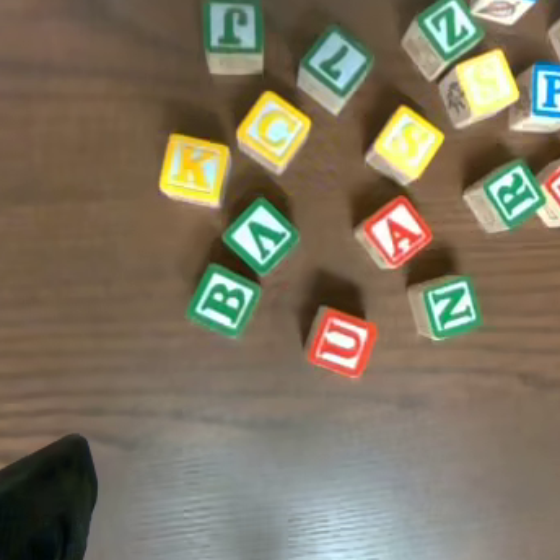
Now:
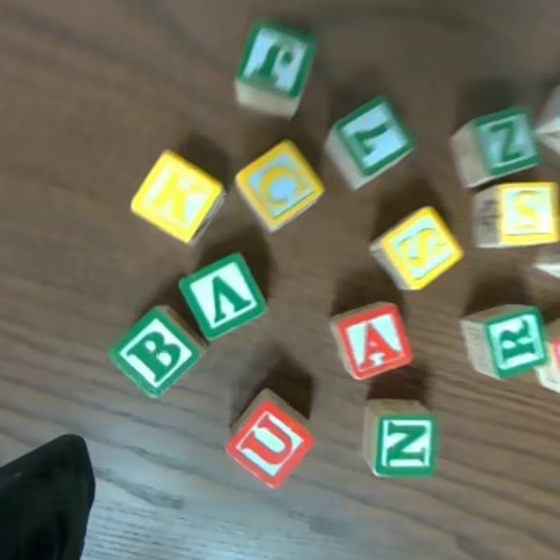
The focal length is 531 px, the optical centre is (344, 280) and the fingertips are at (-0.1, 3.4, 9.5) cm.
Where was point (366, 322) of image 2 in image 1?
[385, 218]
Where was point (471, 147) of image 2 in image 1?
[420, 43]
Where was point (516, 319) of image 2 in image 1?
[508, 174]
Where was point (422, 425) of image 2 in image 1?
[460, 287]
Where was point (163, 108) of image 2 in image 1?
[149, 101]
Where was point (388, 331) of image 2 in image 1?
[405, 219]
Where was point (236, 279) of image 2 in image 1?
[267, 218]
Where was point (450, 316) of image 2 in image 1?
[452, 195]
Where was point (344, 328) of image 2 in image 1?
[369, 229]
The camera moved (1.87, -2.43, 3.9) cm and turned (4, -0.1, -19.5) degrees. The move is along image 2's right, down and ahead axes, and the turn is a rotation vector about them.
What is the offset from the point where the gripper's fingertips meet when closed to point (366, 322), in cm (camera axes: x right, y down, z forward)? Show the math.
In image 1: (385, 218)
Lens distortion: small
Corrected for the turn = (385, 218) rotated by (-4, 0.1, 19.5) degrees = (398, 272)
Disparity in y = 272 - 322 = -50 px
Pixels from centre = 272 - 280 = -8 px
Depth = (focal length * move down - pixels from centre * move ahead) / disparity = (531 * (-2.43) - (-8) * 3.9) / (-50) = (-1290.33 - (-31.2)) / (-50) = -1259.13 / (-50) = 25.2 cm
Right of the camera = (x - centre x) * depth / focal length = (366 - 344) * 25.2 / 531 = 1.0 cm
Down from the camera = (y - centre y) * depth / focal length = (322 - 280) * 25.2 / 531 = 2.0 cm
Offset = (right, down, depth) - fingertips = (1.0, 2.0, 25.2) - (-0.1, 3.4, 9.5) = (1.1, -1.4, 15.7) cm
Is that point where the fingertips would close? no
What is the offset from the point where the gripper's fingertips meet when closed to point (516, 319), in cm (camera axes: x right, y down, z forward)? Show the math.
In image 1: (508, 174)
Lens distortion: small
Corrected for the turn = (508, 174) rotated by (-4, 0.1, 19.5) degrees = (527, 272)
Disparity in y = 272 - 319 = -47 px
Pixels from centre = 272 - 280 = -8 px
Depth = (focal length * move down - pixels from centre * move ahead) / disparity = (531 * (-2.43) - (-8) * 3.9) / (-47) = (-1290.33 - (-31.2)) / (-47) = -1259.13 / (-47) = 26.8 cm
Right of the camera = (x - centre x) * depth / focal length = (516 - 344) * 26.8 / 531 = 8.7 cm
Down from the camera = (y - centre y) * depth / focal length = (319 - 280) * 26.8 / 531 = 2.0 cm
Offset = (right, down, depth) - fingertips = (8.7, 2.0, 26.8) - (-0.1, 3.4, 9.5) = (8.8, -1.4, 17.3) cm
Is that point where the fingertips would close? no
